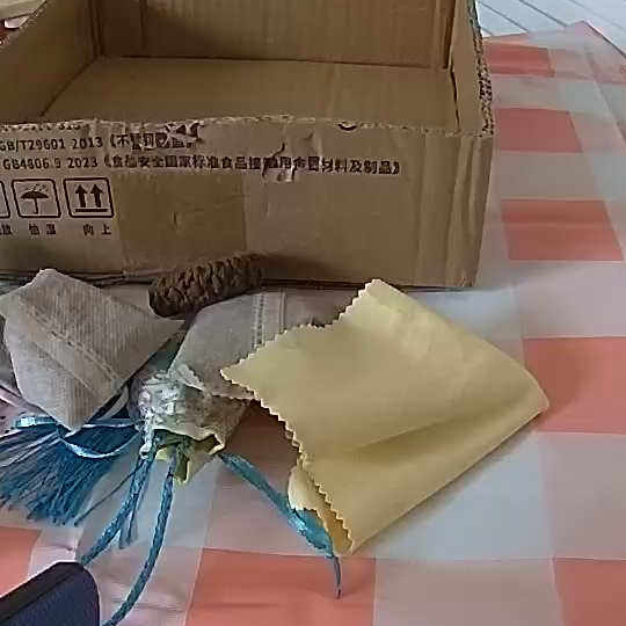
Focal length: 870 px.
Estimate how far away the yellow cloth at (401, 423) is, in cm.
31.2
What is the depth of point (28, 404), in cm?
29.7
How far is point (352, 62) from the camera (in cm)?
54.6
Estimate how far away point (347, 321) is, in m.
0.317
